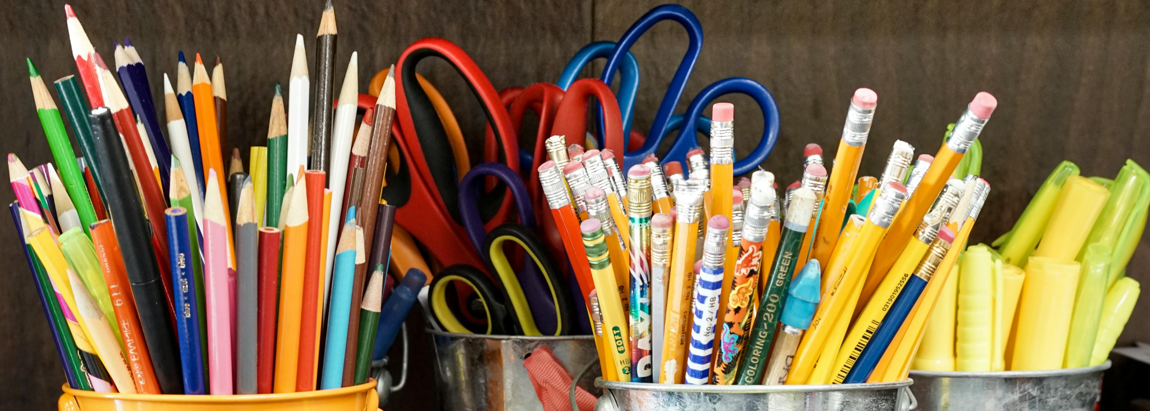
Q1. How far is the pink pencil at (216, 289) from me, looking through this camera (cm)?
A1. 33.8 cm

Q2. Planning a pinch grasp on the green pencil at (776, 288): how wide is it (cm)?
A2. 0.8 cm

